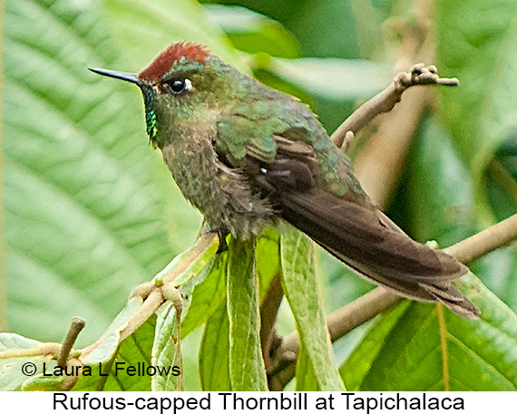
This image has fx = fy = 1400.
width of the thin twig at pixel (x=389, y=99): 0.004 metres
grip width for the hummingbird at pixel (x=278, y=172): 0.035 metres
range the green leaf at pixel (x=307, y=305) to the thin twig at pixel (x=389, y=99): 0.053 metres
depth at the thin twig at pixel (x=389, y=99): 0.311 metres
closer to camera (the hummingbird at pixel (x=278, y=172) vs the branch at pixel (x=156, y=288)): the branch
